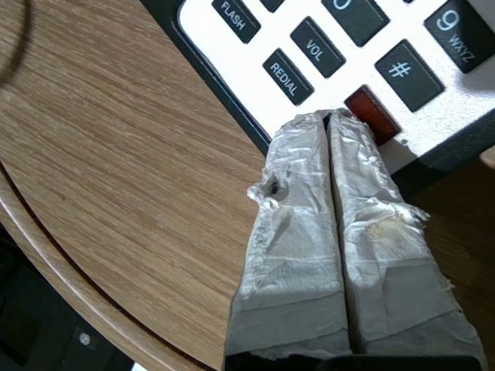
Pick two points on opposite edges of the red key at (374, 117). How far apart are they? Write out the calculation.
Actual size ≈ 1.5 cm
Endpoints: (353, 92), (391, 138)
Size in the image = √((391 − 353)² + (138 − 92)²) = 60 px
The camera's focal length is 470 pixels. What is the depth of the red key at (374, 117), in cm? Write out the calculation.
Distance = focal length × actual size / size in the image = 470 × 1.5 / 60 = 11.8 cm
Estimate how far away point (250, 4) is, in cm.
12.3
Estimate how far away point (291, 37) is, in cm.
12.1
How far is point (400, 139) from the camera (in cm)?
12.0
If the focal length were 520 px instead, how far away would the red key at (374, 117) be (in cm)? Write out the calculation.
Distance = focal length × actual size / size in the image = 520 × 1.5 / 60 = 13.0 cm
